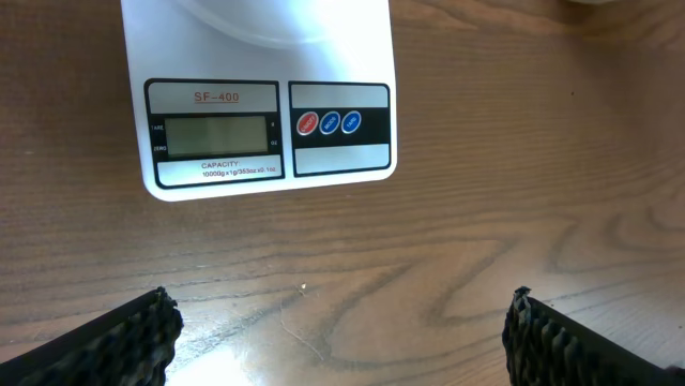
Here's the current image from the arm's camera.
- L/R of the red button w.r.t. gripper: Left
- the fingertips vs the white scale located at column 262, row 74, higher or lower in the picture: Lower
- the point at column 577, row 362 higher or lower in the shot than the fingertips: Lower
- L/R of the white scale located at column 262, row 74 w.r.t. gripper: Left
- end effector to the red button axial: 134 mm
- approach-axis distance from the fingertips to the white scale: 131 mm
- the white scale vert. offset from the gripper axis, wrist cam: 46 mm up
